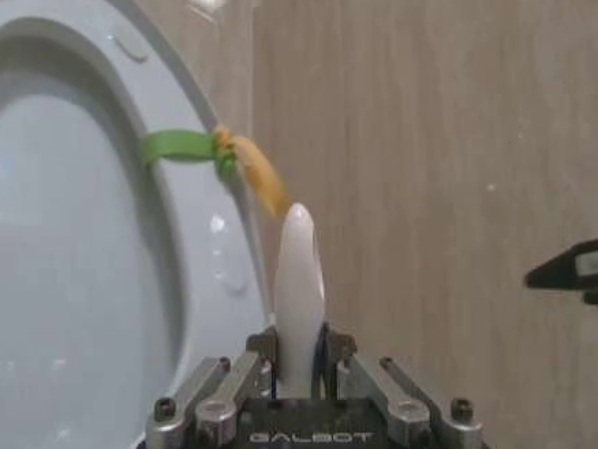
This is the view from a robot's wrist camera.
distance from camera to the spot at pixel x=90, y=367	14.7 inches
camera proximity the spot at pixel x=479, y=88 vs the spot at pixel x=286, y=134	the spot at pixel x=479, y=88
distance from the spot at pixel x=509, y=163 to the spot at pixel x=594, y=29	6.1 inches
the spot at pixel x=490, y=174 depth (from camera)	24.7 inches
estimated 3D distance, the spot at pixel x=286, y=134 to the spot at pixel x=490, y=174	17.3 inches
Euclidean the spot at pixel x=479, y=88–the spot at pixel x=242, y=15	23.5 inches
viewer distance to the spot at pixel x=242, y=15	40.8 inches
